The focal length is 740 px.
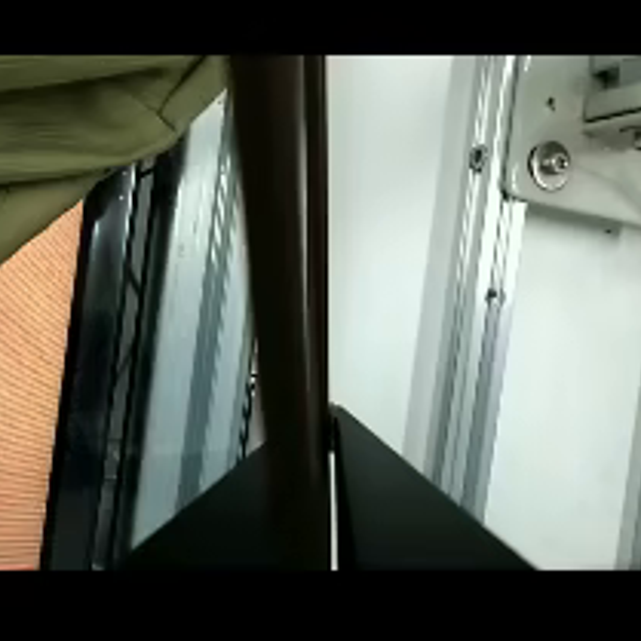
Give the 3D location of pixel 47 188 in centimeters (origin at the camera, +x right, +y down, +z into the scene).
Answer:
(-8.1, -3.9, 21.8)

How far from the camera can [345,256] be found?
282mm

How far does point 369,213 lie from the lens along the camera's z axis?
0.937ft

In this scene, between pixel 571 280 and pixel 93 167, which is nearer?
pixel 93 167

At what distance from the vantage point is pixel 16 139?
0.22 metres

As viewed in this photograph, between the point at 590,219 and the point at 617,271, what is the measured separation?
0.03m

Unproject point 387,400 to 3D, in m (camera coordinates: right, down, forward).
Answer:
(0.027, 0.032, 0.296)

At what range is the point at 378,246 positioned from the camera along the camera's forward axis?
288mm

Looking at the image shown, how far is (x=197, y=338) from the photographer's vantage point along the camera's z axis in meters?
0.26

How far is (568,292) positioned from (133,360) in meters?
0.19

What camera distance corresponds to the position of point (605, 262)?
1.109 feet

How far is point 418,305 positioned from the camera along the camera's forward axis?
29.8 cm

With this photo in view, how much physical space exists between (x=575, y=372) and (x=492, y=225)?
0.08 m

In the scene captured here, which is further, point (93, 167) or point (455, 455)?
point (455, 455)

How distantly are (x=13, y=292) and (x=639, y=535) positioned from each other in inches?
11.93

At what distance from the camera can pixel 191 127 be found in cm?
25.6

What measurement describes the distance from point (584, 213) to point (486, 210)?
4.8cm

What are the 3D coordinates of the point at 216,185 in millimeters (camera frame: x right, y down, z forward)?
(-37, -48, 261)

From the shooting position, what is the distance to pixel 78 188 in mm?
223

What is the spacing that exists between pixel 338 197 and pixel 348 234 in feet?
0.05
